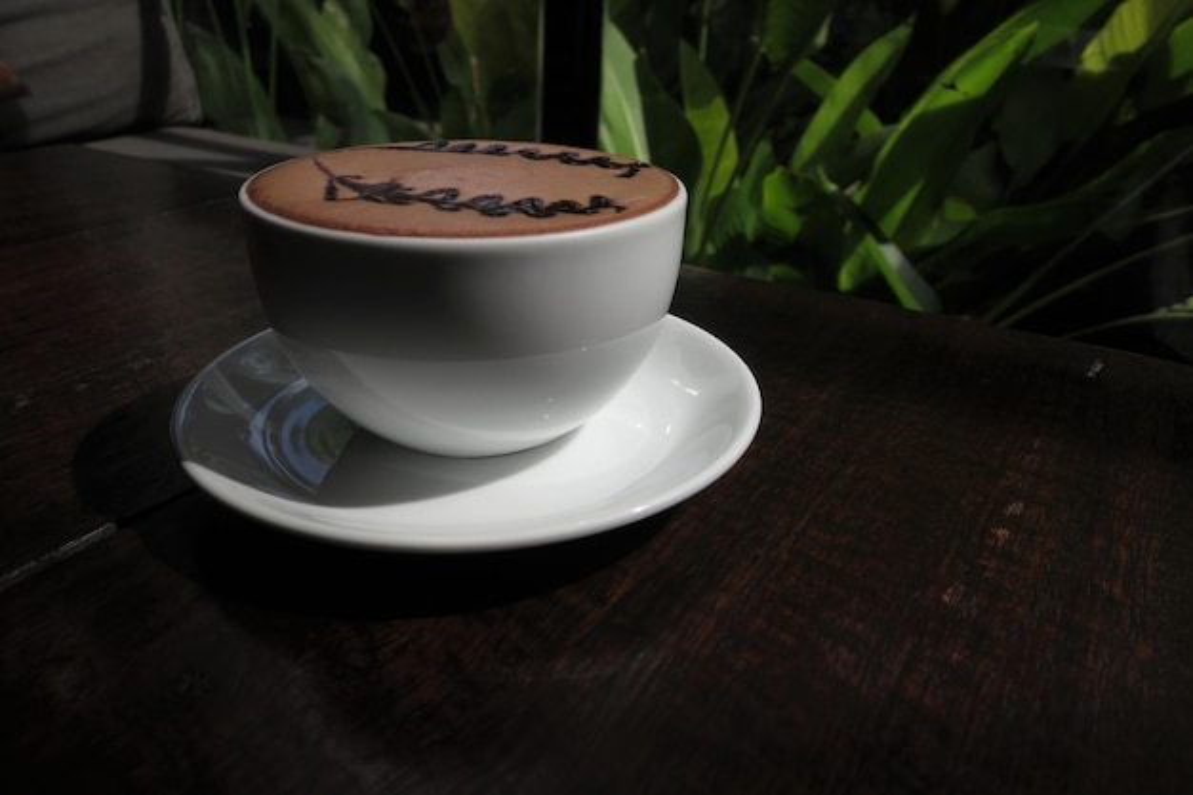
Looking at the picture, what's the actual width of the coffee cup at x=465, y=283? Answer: 99 millimetres
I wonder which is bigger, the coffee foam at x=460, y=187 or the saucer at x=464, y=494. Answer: The saucer
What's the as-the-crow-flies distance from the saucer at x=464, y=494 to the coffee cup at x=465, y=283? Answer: 59 millimetres
